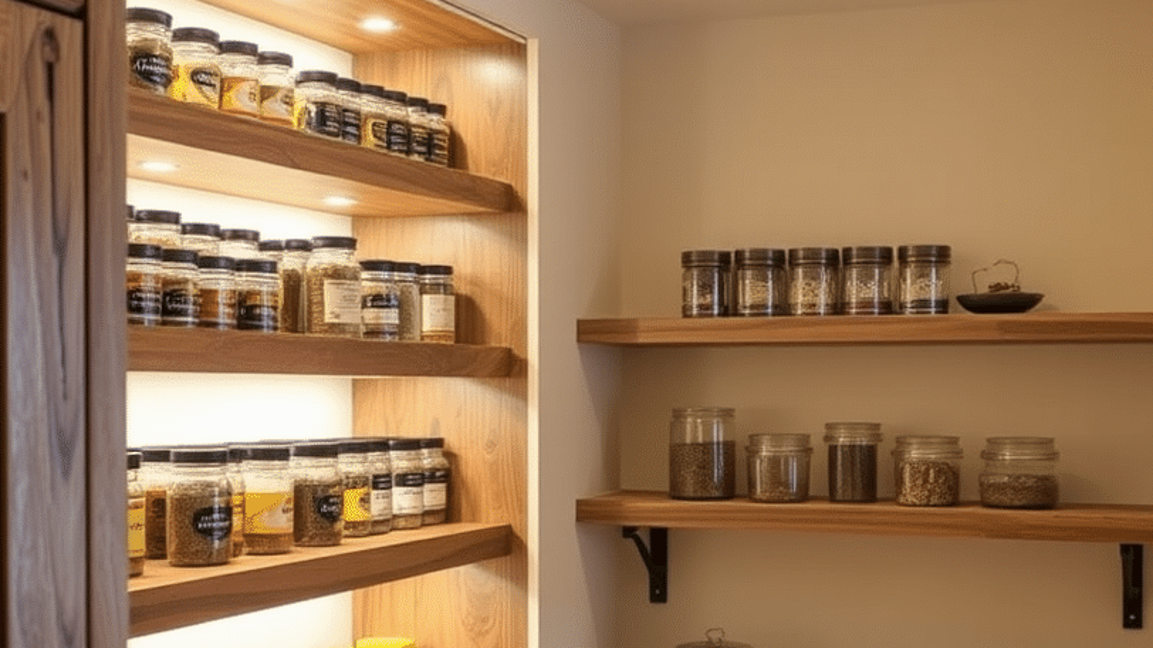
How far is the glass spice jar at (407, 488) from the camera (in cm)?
301.0
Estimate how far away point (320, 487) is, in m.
2.625
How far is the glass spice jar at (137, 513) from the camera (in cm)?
224.6
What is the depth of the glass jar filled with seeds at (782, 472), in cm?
330.5
